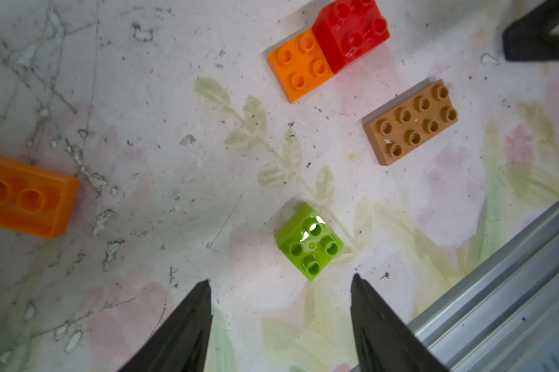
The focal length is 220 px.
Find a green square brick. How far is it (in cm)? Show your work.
Location: (309, 241)
Edges: (289, 260), (327, 223)
Size in pixels = √((327 − 289)² + (260 − 223)²) = 53 px
Physical size ≈ 3.1 cm
Distance from the camera = focal length × physical size ÷ size in pixels = 220 × 3.1 ÷ 53 = 12.9 cm
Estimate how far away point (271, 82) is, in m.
0.149
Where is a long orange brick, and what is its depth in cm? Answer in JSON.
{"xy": [20, 195], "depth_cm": 11.8}
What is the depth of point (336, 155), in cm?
16.0
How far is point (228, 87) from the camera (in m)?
0.145
